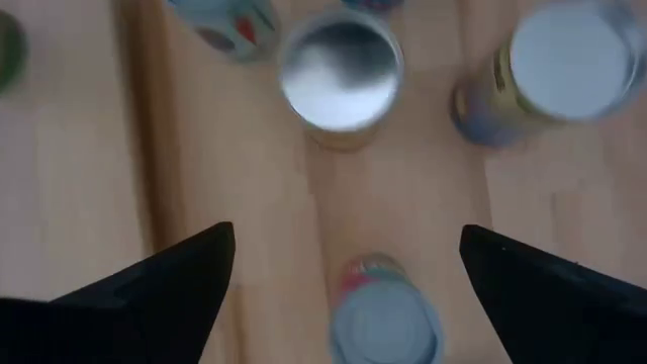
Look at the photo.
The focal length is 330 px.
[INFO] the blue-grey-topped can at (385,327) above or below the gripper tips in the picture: Below.
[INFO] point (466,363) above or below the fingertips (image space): Below.
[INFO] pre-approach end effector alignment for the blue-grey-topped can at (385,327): Right: 2.5 cm / down: 9.1 cm.
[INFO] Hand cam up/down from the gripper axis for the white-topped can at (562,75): Up.
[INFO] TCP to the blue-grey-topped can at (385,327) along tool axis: 5.7 cm.
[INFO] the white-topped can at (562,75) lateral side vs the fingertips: Right.
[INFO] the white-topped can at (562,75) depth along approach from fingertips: 8.4 cm.
